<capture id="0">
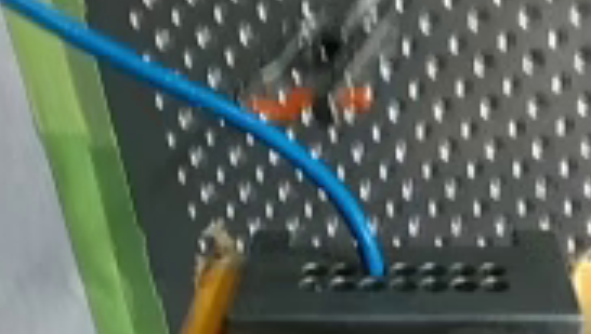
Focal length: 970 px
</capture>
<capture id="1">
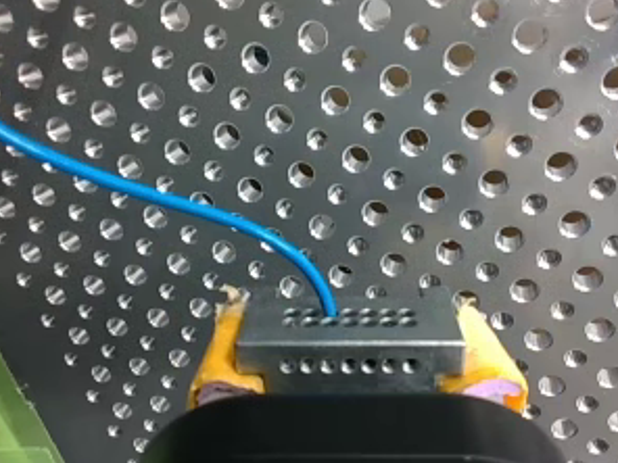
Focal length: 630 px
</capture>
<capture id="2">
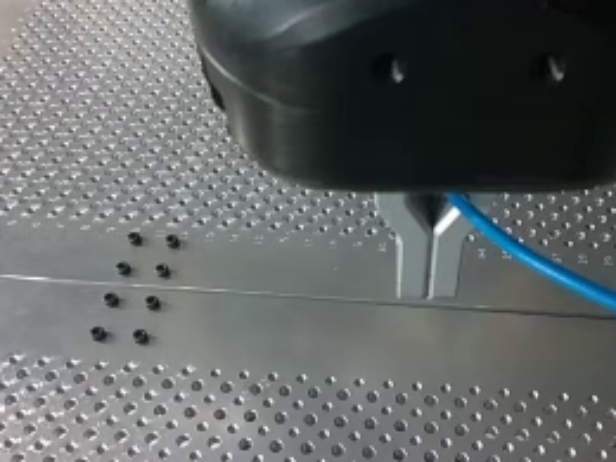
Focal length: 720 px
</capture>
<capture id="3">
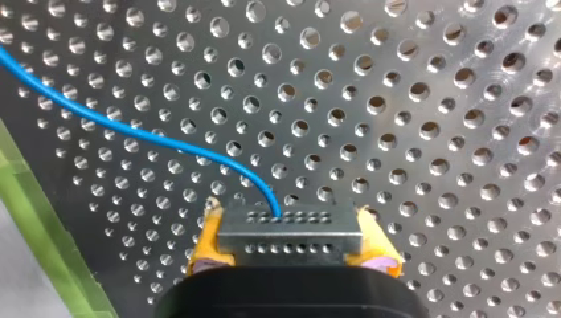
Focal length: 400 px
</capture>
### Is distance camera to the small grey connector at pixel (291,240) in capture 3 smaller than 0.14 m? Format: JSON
{"value": true}

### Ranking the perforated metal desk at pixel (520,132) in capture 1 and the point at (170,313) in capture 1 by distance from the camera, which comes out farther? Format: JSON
{"value": "point at (170,313) in capture 1"}

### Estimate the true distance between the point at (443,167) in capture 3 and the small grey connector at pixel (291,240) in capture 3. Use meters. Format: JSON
{"value_m": 0.125}

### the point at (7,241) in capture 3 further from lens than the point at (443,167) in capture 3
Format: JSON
{"value": true}

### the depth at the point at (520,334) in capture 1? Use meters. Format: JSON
{"value_m": 0.218}

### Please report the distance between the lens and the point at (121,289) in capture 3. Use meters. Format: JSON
{"value_m": 0.291}

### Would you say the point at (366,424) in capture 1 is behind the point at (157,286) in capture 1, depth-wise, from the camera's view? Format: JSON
{"value": false}

